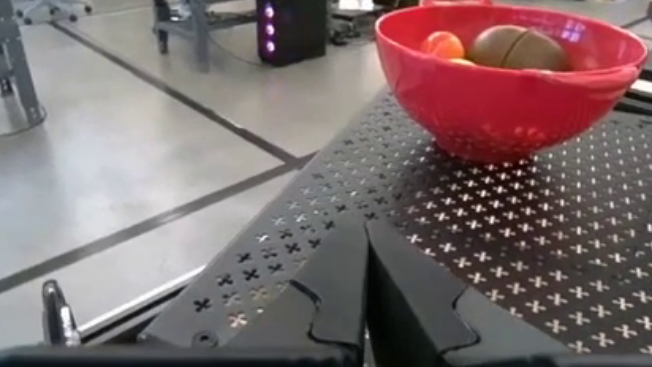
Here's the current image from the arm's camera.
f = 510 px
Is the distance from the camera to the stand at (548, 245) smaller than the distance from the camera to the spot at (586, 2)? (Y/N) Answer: Y
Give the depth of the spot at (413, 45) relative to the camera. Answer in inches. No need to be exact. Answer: about 14 inches
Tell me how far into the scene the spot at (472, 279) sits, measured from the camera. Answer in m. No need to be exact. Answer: about 0.22 metres
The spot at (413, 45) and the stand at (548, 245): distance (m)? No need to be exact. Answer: about 0.17 metres
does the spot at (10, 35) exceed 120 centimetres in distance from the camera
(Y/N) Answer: Y
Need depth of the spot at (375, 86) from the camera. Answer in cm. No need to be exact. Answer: about 323 centimetres
